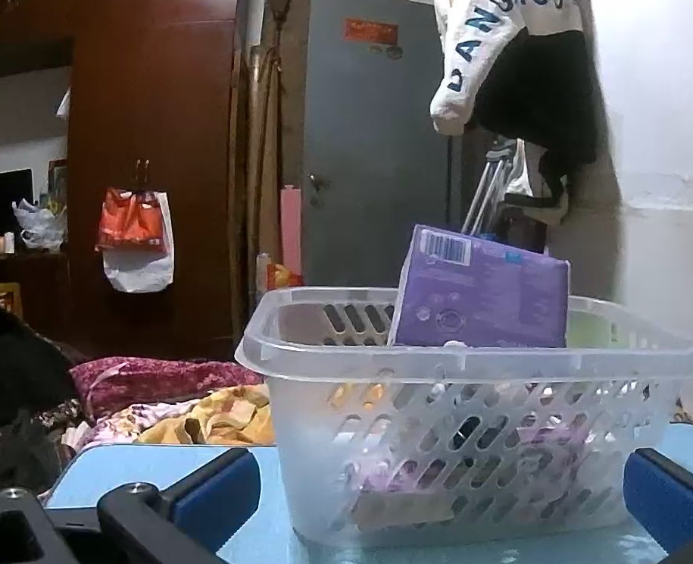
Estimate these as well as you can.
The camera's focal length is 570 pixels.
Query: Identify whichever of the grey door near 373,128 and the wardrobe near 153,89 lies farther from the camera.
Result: The grey door.
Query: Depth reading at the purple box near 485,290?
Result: 0.37 meters.
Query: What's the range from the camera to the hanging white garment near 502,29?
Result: 1.23 meters.
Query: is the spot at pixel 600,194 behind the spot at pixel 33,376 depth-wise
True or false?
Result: True.
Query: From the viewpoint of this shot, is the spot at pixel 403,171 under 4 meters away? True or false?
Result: True.
